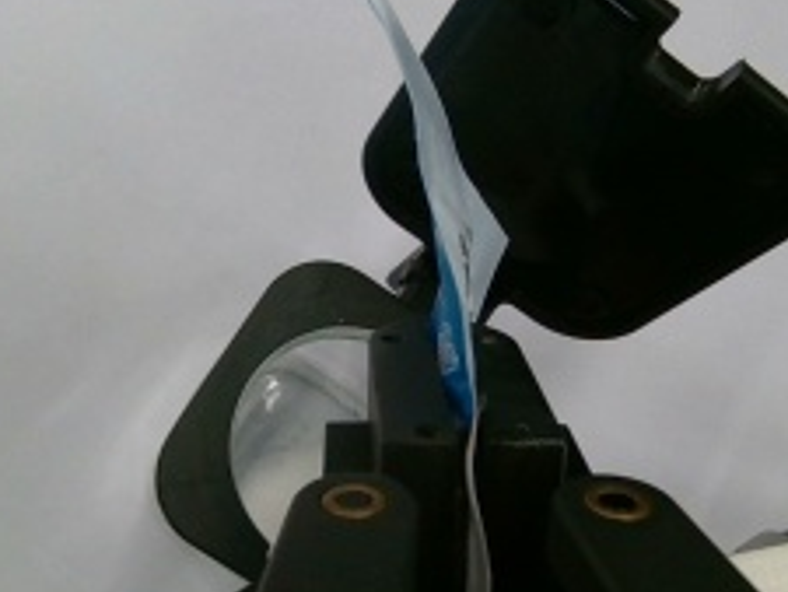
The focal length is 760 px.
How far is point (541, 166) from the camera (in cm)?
14.8
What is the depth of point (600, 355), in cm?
29.3
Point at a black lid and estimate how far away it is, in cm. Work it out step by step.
Pixel: (646, 169)
Edges: (436, 37), (730, 270)
Span in pixels = √((730 − 436)² + (270 − 37)²) = 375 px
True span ≈ 7.2 cm
Depth = focal length × true span / span in pixels = 760 × 7.2 / 375 = 14.6 cm
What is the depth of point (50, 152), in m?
0.25
